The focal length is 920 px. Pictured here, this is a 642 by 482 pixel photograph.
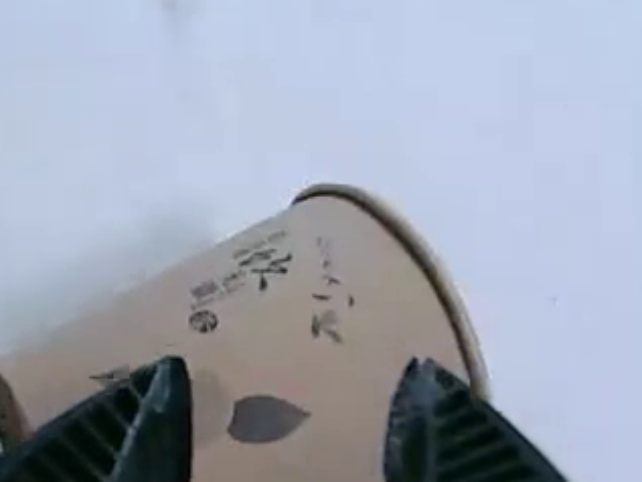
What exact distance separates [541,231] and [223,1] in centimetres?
12.2

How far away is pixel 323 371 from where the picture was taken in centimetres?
15.7

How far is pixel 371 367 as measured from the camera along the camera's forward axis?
158mm

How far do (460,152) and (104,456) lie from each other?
0.207 metres

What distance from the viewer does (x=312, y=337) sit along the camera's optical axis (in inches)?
6.24

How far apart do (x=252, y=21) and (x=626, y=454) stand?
16.7cm

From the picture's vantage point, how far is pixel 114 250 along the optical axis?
232 millimetres

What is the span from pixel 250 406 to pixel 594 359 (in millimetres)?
159

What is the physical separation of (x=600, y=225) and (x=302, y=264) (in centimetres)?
16.9

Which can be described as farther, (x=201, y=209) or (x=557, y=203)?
(x=557, y=203)

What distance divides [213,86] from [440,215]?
0.256 ft

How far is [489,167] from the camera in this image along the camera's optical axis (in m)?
0.299

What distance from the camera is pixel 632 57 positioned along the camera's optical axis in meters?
0.352

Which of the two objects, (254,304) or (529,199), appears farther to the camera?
(529,199)

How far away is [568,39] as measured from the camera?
1.120ft

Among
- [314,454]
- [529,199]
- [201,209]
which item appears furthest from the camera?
[529,199]

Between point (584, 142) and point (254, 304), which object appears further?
point (584, 142)

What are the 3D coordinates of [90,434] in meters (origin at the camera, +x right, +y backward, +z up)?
(-0.029, -0.112, -0.024)

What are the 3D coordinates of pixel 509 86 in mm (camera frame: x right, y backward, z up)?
(62, -319, 52)

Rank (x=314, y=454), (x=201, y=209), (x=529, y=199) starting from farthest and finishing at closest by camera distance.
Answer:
(x=529, y=199)
(x=201, y=209)
(x=314, y=454)

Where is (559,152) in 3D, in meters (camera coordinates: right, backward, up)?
(0.077, -0.315, 0.029)

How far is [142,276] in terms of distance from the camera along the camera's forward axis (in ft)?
0.761

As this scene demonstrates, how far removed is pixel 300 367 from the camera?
6.17 inches
